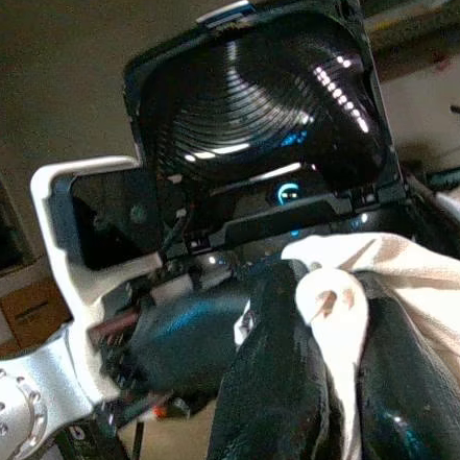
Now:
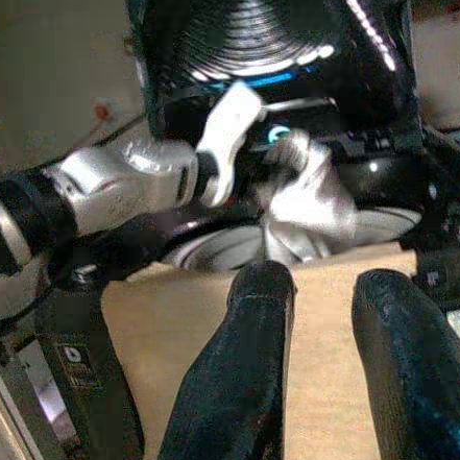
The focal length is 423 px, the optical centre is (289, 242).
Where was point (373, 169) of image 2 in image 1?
[365, 222]
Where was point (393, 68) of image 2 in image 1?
[367, 129]
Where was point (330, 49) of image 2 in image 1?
[306, 120]
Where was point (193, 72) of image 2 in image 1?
[184, 155]
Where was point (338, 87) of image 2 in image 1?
[318, 152]
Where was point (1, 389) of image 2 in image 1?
out of view
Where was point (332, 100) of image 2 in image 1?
[312, 166]
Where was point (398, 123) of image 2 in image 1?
[381, 178]
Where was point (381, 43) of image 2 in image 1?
[352, 109]
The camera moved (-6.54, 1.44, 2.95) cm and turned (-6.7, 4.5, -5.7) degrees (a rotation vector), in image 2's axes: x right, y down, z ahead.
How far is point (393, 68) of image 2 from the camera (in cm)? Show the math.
Same point in image 1: (367, 129)
Lens distortion: small
With the camera's turn undone = (367, 129) rotated by (6.7, -4.5, 5.7) degrees = (349, 83)
Shift in x = 349 - 393 = -44 px
Pixels from centre = 349 - 289 = 60 px
Depth = (focal length * move right - pixels from centre * move ahead) / shift = (423 * (-6.54) - 60 * 2.95) / (-44) = (-2766.42 - 177) / (-44) = -2943.42 / (-44) = 66.9 cm
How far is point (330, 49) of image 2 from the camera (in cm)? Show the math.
Same point in image 1: (306, 120)
Lens distortion: small
With the camera's turn undone = (306, 120) rotated by (6.7, -4.5, 5.7) degrees = (288, 65)
Shift in x = 288 - 330 = -42 px
Pixels from centre = 288 - 289 = -1 px
Depth = (focal length * move right - pixels from centre * move ahead) / shift = (423 * (-6.54) - (-1) * 2.95) / (-42) = (-2766.42 - (-2.95)) / (-42) = -2763.47 / (-42) = 65.8 cm
